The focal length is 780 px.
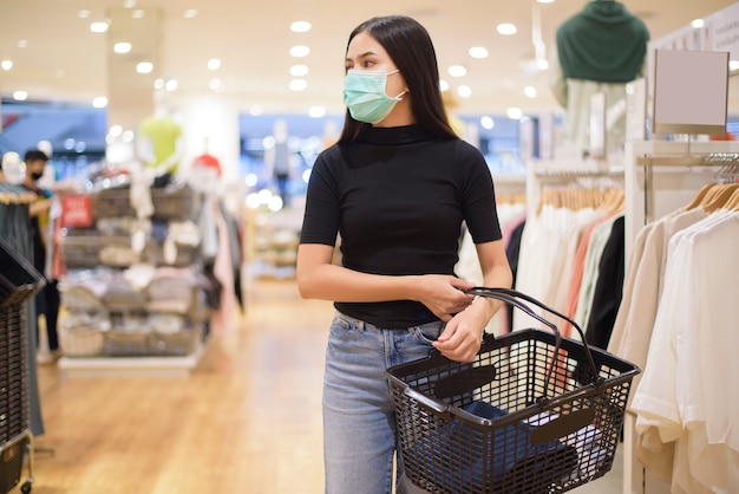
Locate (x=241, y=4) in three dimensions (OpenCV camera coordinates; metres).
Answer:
(-1.25, -2.37, 7.61)

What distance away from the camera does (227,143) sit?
13.7 meters

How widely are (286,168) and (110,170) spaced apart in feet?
24.8

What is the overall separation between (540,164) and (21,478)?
2559 mm

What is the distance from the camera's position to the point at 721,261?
1870 mm

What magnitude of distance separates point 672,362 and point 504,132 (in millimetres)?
16997

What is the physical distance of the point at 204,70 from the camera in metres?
11.4

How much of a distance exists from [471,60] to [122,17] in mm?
5307

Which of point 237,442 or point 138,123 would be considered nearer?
point 237,442

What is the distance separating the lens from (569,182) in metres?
3.62

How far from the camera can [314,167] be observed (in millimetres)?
1506

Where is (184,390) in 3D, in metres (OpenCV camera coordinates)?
(-1.17, 0.91, 4.91)

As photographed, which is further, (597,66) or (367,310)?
(597,66)

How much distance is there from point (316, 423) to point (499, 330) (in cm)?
113

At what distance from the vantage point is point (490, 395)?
1.48m

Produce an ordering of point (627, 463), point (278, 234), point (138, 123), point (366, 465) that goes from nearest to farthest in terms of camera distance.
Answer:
point (366, 465)
point (627, 463)
point (138, 123)
point (278, 234)

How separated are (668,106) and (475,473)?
1.49 m

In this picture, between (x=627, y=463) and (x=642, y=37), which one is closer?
(x=627, y=463)

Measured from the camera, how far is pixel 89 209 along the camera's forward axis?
16.9 ft

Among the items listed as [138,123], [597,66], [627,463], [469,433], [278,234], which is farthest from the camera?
[278,234]

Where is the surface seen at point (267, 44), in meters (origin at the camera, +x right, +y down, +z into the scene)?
(-1.26, -2.50, 9.59)

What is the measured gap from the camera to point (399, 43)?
145 cm

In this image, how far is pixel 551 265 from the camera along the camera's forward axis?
300 centimetres
